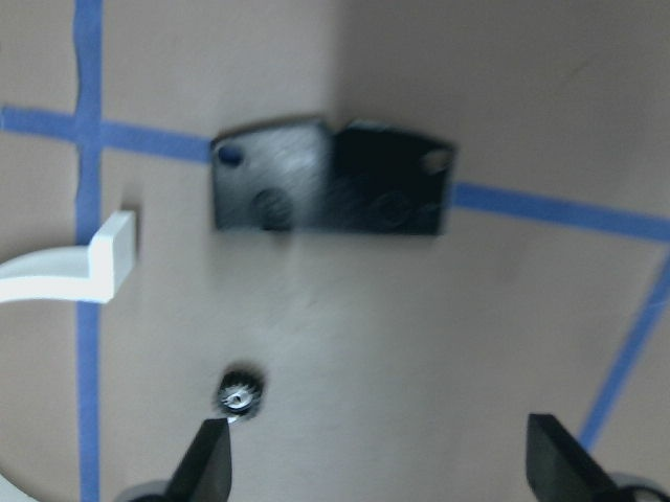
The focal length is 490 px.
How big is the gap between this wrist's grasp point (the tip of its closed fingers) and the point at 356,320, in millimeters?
59

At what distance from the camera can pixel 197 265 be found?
0.661ft

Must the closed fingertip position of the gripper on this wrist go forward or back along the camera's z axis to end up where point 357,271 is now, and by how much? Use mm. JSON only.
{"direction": "forward", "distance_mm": 44}

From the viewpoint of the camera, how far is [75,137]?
0.181 m

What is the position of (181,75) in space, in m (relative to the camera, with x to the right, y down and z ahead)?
(-0.056, -0.063, 0.173)

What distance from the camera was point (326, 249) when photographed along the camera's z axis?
200 mm

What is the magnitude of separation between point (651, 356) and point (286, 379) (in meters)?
0.169

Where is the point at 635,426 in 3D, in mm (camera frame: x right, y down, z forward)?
(147, 86, 239)

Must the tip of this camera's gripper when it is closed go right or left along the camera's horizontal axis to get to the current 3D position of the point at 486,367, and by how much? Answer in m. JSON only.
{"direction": "right", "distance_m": 0.056}

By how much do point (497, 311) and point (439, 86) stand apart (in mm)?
99

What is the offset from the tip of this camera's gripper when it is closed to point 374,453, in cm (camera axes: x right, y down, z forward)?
(0.6, 4.2, 8.1)

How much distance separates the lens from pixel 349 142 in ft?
0.568

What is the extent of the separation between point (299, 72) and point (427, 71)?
4.6 centimetres

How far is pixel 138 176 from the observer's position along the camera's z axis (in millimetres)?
187

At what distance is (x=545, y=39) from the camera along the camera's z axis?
0.560 feet

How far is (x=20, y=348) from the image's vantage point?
0.215 meters

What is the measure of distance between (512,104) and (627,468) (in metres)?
0.199

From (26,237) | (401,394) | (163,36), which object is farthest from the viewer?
(401,394)

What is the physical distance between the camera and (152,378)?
0.222m

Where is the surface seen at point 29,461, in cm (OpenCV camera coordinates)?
(-15.2, 10.3, 23.9)

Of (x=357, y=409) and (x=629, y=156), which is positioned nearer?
(x=629, y=156)

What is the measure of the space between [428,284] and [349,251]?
38 mm

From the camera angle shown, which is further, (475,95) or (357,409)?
(357,409)

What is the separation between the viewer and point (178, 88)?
0.574ft

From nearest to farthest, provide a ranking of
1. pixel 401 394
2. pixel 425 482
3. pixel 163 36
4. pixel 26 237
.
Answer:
pixel 163 36
pixel 26 237
pixel 401 394
pixel 425 482

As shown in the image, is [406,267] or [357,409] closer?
[406,267]

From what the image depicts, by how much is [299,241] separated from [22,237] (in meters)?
0.112
